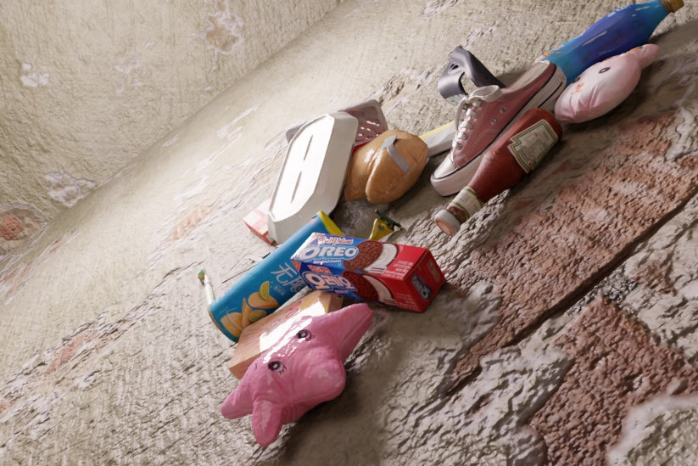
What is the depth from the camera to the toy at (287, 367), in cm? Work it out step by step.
Opposite edges: (251, 428), (372, 312)
Real size parallel to the image plane ≈ 18.5 cm
Apparent size = √((372 − 251)² + (428 − 312)²) = 168 px
Focal length ≈ 780 px
Depth = focal length × real size ÷ apparent size = 780 × 18.5 ÷ 168 = 85.9 cm
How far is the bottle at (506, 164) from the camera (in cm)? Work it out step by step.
Opposite edges: (439, 229), (555, 118)
Real size parallel to the image plane ≈ 20.4 cm
Apparent size = √((555 − 439)² + (229 − 118)²) = 161 px
Depth = focal length × real size ÷ apparent size = 780 × 20.4 ÷ 161 = 98.8 cm
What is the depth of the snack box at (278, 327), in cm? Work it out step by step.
Opposite edges: (228, 369), (336, 294)
Real size parallel to the image plane ≈ 17.1 cm
Apparent size = √((336 − 228)² + (369 − 294)²) = 131 px
Depth = focal length × real size ÷ apparent size = 780 × 17.1 ÷ 131 = 101.8 cm
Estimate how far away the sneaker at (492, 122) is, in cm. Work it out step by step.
Opposite edges: (430, 178), (560, 67)
Real size parallel to the image plane ≈ 23.7 cm
Apparent size = √((560 − 430)² + (178 − 67)²) = 171 px
Depth = focal length × real size ÷ apparent size = 780 × 23.7 ÷ 171 = 108.1 cm
